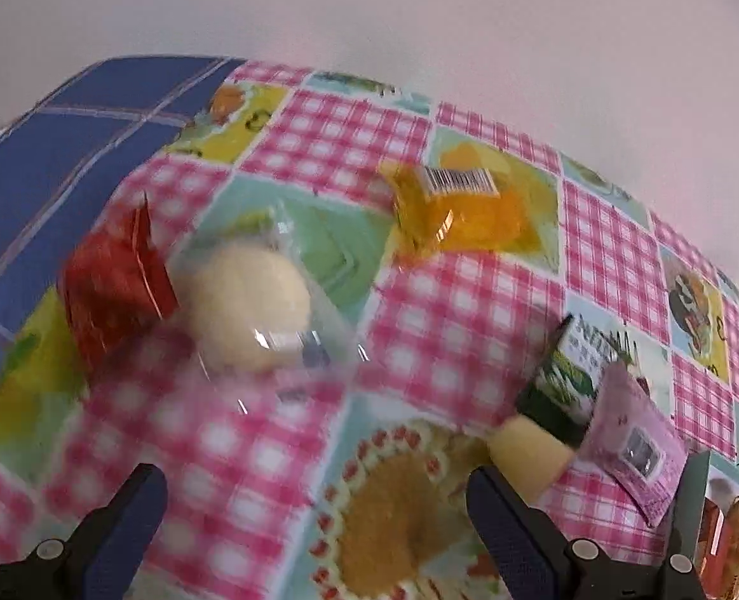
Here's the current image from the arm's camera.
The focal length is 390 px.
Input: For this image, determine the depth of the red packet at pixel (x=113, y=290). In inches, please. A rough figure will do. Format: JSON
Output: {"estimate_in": 6}
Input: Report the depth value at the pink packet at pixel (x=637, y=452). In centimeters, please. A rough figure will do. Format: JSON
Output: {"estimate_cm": 16}
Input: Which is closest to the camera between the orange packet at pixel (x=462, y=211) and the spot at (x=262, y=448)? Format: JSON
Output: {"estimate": "spot at (x=262, y=448)"}
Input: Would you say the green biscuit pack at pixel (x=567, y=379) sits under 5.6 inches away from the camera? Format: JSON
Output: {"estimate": false}
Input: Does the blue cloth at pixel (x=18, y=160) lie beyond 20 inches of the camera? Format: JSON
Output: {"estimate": false}
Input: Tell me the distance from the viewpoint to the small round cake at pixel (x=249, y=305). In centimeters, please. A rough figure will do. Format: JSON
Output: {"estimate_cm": 16}
